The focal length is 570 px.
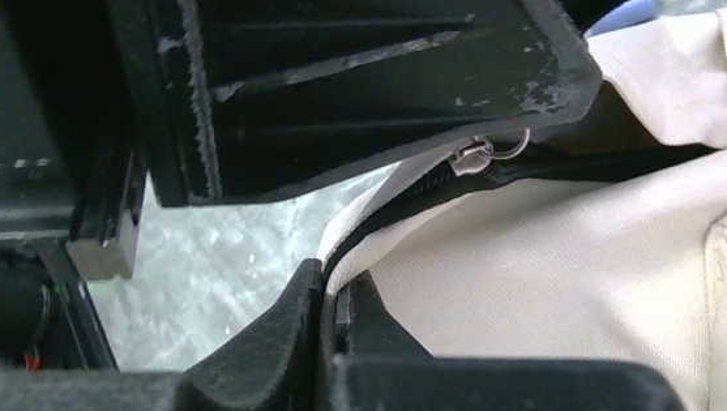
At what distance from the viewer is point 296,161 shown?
9.8 cm

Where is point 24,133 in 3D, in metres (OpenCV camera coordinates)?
(-0.039, -0.008, 0.064)

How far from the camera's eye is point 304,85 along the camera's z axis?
0.301 ft

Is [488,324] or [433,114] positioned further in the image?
[488,324]

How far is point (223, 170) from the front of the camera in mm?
90

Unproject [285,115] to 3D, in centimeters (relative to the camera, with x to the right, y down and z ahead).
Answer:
(-1.3, -1.5, 9.6)

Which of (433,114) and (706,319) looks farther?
(706,319)

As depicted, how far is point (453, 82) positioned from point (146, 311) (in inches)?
12.57

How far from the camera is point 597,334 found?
17.8cm

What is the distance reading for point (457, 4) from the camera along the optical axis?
0.291ft

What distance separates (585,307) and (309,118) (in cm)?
12.2

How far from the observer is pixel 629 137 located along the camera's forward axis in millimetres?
182

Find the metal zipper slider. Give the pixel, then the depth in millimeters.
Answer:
(475, 154), 133 millimeters

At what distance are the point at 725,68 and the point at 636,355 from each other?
0.315 feet

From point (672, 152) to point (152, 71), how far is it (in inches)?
6.61

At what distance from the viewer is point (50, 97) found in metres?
0.06

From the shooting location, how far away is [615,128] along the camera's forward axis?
7.08 inches

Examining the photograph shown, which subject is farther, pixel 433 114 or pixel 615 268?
pixel 615 268
